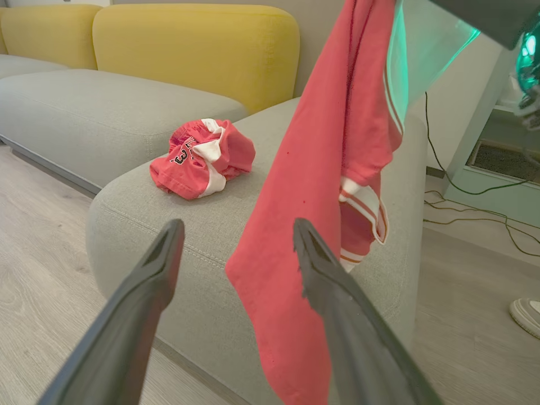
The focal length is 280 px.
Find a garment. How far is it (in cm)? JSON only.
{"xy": [211, 155], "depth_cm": 42.3}
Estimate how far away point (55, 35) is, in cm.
172.2
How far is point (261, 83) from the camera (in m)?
1.10
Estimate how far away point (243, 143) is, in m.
0.44
